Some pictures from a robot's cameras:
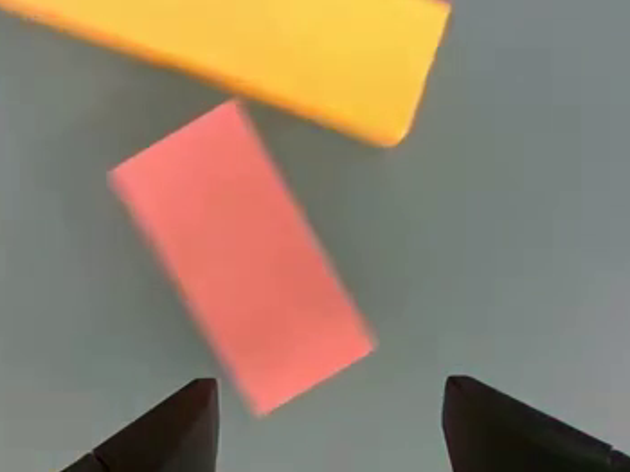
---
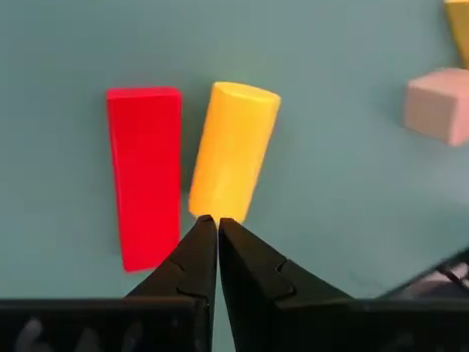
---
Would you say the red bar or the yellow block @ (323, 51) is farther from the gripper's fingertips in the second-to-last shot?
The yellow block.
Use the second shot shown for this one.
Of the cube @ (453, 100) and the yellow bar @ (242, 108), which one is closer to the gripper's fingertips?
The yellow bar.
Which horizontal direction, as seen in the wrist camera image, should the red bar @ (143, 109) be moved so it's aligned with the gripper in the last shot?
Right.
